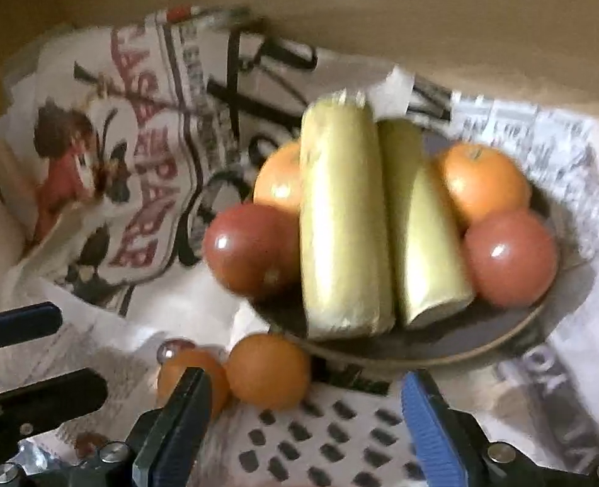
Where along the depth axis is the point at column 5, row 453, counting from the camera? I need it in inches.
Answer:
3.4in
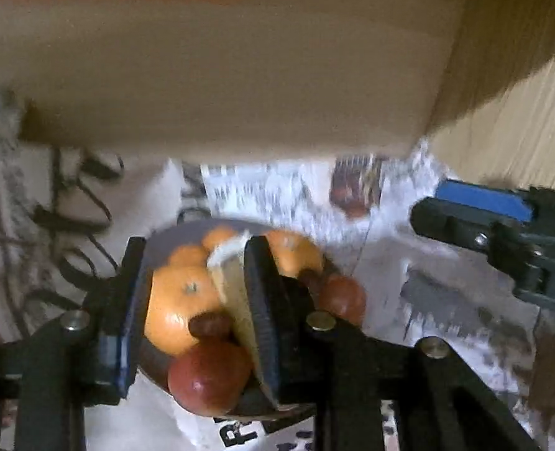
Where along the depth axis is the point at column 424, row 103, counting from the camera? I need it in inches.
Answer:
18.8in
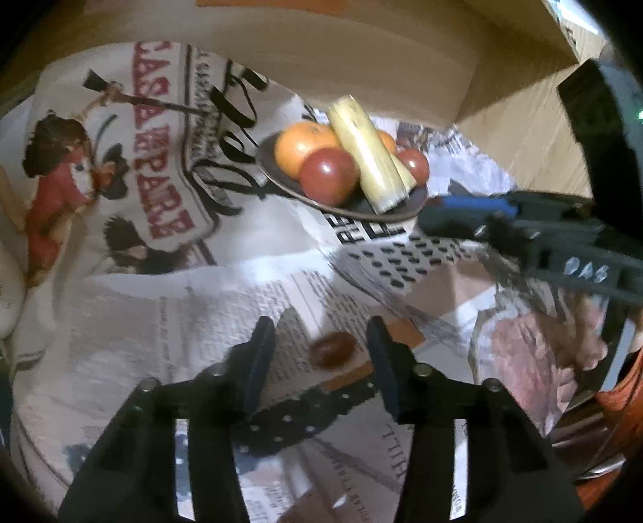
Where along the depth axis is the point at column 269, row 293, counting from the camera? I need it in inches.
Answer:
6.0in
